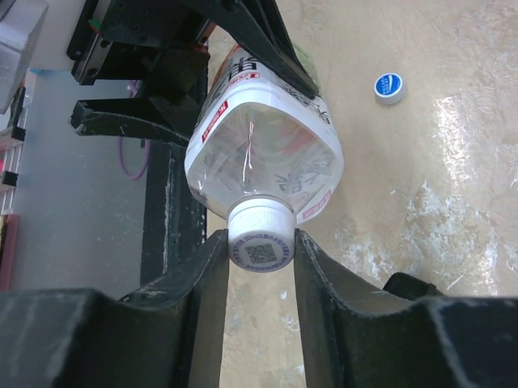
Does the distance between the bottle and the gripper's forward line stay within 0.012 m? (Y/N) N
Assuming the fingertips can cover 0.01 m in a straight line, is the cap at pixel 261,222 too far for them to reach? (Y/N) Y
